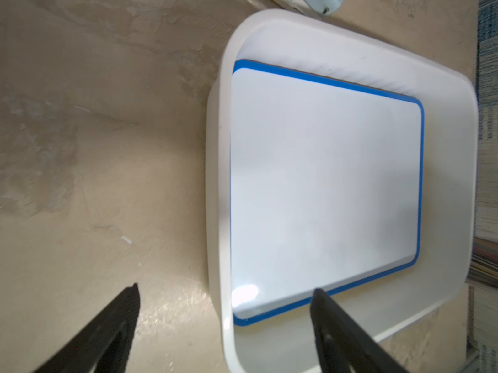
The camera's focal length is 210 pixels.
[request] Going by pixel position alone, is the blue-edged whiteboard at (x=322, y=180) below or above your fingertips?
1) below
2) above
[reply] 2
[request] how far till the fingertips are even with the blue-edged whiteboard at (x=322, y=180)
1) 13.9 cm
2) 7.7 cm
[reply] 1
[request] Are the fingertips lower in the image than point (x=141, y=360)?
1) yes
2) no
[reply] 2
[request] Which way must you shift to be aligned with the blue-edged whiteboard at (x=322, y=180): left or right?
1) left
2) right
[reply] 2
